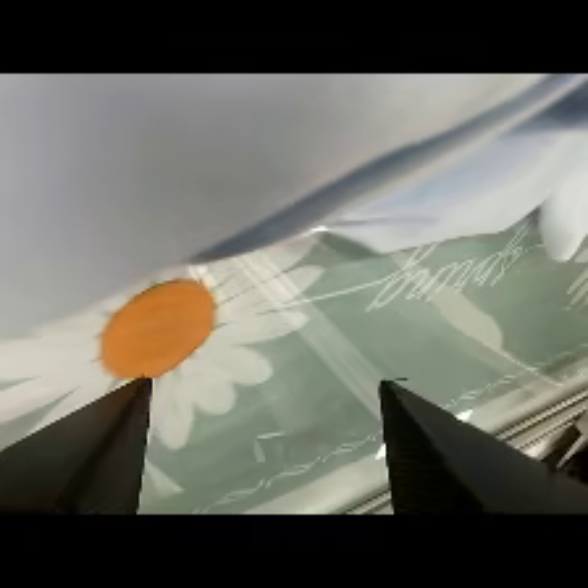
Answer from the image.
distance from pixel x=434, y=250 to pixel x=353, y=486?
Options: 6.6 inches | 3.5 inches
6.6 inches
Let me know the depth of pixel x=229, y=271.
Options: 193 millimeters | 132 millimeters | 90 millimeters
193 millimeters
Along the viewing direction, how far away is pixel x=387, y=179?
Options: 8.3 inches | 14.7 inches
8.3 inches
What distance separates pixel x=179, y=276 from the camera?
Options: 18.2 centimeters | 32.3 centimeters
18.2 centimeters
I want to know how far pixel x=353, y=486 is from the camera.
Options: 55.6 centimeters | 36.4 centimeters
36.4 centimeters
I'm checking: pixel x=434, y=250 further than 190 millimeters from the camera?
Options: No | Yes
Yes
